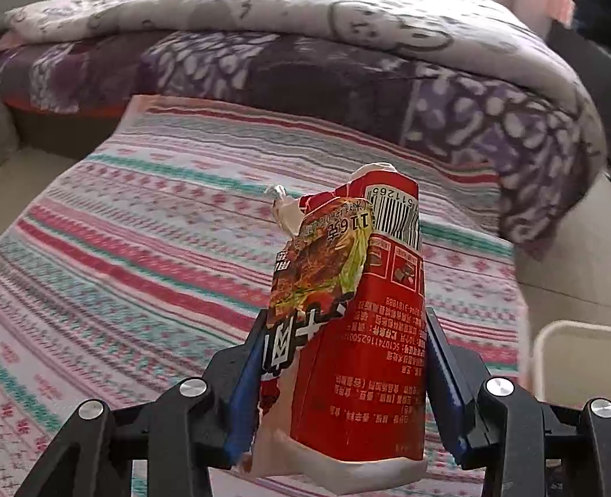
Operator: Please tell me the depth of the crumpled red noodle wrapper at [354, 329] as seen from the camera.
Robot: Its depth is about 3.3 inches.
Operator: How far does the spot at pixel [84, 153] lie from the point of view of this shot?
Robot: 35.9 inches from the camera.
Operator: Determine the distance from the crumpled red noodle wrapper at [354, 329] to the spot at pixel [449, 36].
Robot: It comes to 22.1 inches.
